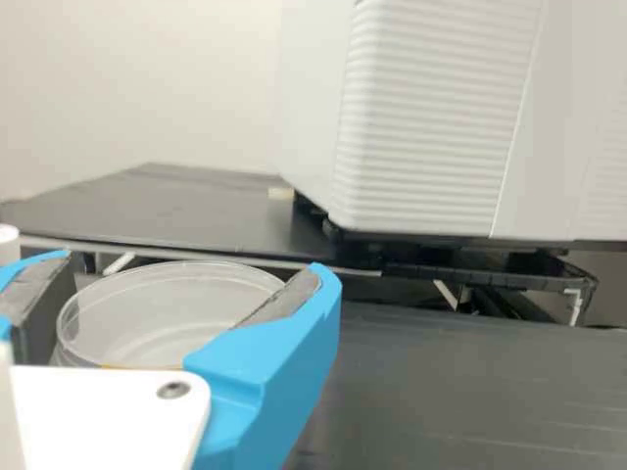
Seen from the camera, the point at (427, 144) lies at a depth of three hundred twenty-five millimetres.
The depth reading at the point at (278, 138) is six hundred fifty-two millimetres.
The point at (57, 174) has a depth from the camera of one thousand one hundred sixty-nine millimetres.
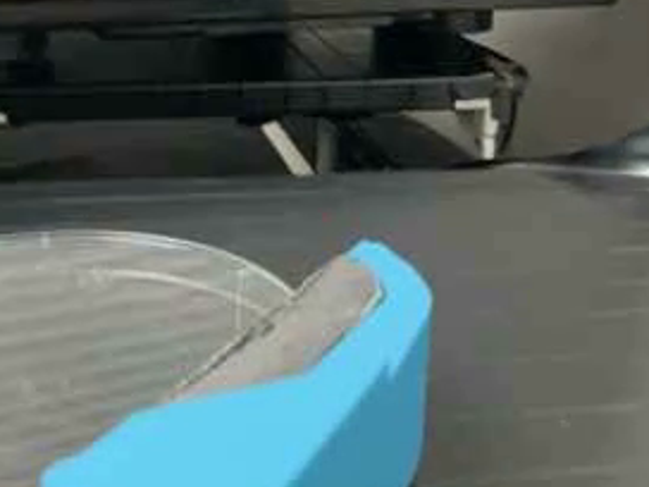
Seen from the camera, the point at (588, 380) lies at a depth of one hundred ninety-four millimetres.
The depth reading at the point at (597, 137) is five hundred thirty-five millimetres.
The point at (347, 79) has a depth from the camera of four hundred twenty-two millimetres.
